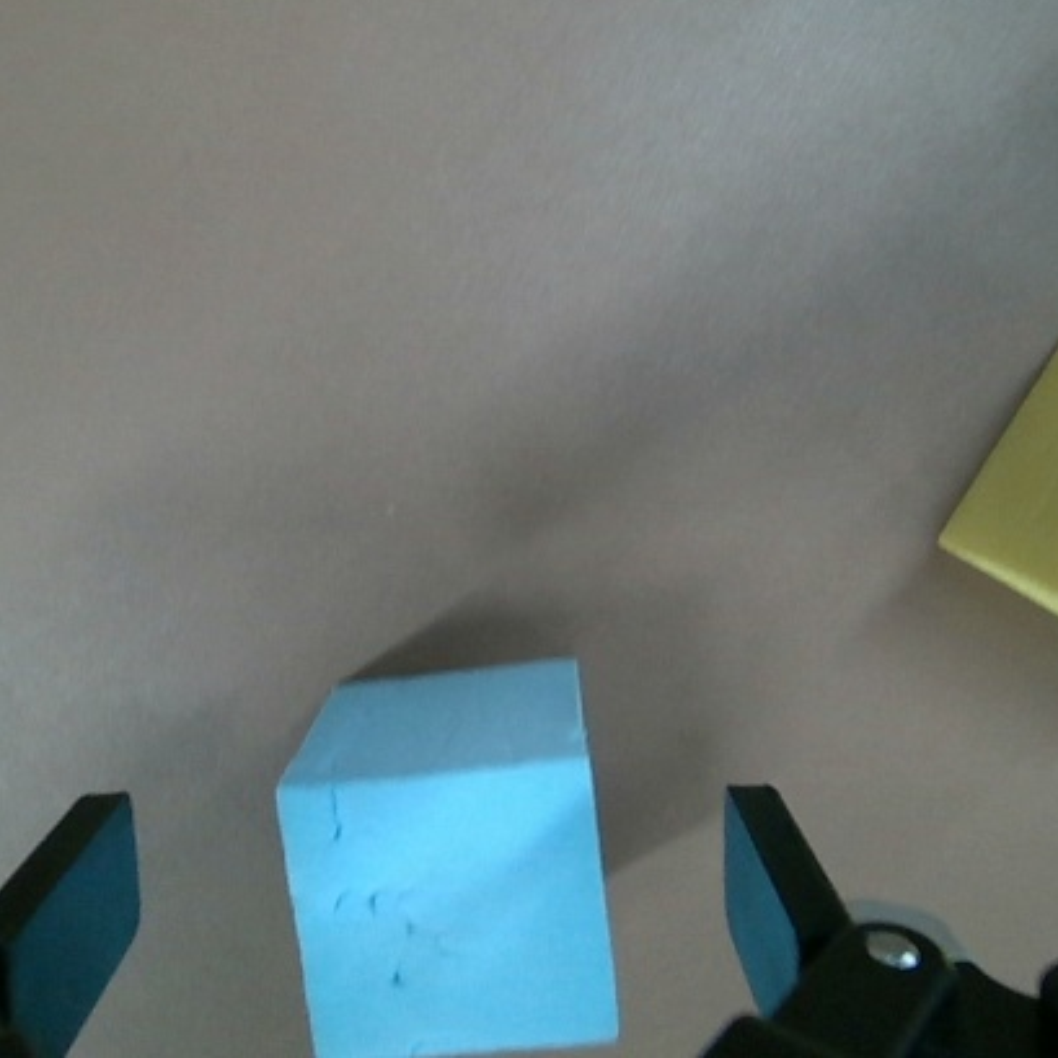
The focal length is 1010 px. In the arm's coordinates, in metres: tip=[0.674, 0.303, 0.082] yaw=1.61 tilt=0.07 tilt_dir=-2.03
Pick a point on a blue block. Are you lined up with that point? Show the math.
Blue block: at (435, 792)
Going straight down, the gripper lands at: (472, 654)
Offset right in the image ~ -0.004 m
Offset up in the image ~ -0.013 m
Image right, in the arm's axes = (cos(yaw), sin(yaw)) = (cos(1.61), sin(1.61)) = (-0.039, 0.999)
Image up, in the arm's axes = (-sin(yaw), cos(yaw)) = (-0.999, -0.039)
Move = offset right * image right + offset up * image up = -0.004 * (-0.039, 0.999) + (-0.013) * (-0.999, -0.039) = (0.013, -0.003) m
Goal = tip + move = (0.674, 0.303) + (0.013, -0.003) = (0.687, 0.300) m
Distance to move = sqrt(0.013**2 + (-0.003)**2) = 0.013 m
Lined up (within 0.02 m)? 0.013 < 0.02, so yes
